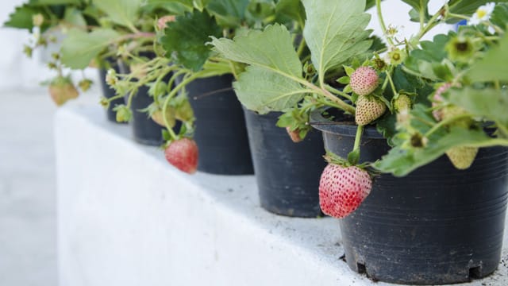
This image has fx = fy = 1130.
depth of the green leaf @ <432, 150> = 66 centimetres.
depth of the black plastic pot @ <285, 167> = 107 centimetres.
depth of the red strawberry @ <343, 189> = 78 centimetres.
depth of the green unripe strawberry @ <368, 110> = 79 centimetres.
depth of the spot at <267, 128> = 108 centimetres.
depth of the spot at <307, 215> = 107 centimetres.
